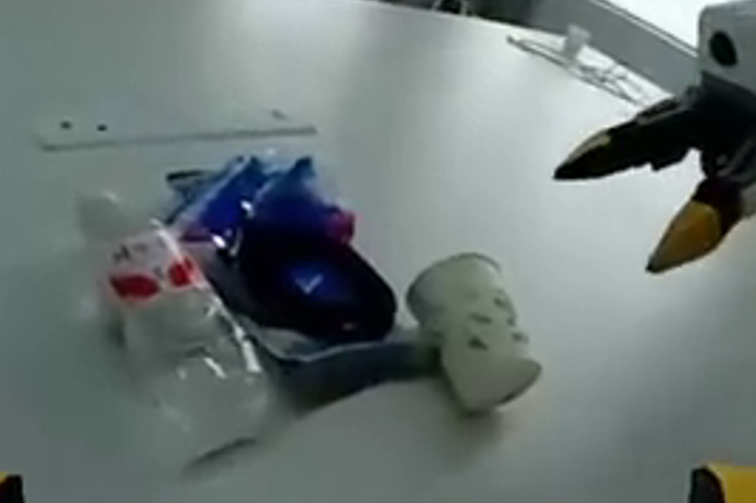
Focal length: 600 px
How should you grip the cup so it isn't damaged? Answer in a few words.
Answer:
Gently, around its sides.
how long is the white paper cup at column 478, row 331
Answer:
9.7 cm
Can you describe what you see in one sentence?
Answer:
A clear bottle with a red-marked label, some shiny blue packaging, a dark rounded object and a pale patterned cup are grouped together on a white table, with black-and-yellow gripper tips at the right.
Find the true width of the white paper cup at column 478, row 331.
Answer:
5.5 cm
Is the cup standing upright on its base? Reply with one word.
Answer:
No
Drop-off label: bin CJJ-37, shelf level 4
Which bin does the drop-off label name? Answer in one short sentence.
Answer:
The label names bin CJJ-37.
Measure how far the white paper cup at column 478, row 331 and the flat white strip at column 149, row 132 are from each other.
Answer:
34.8 cm
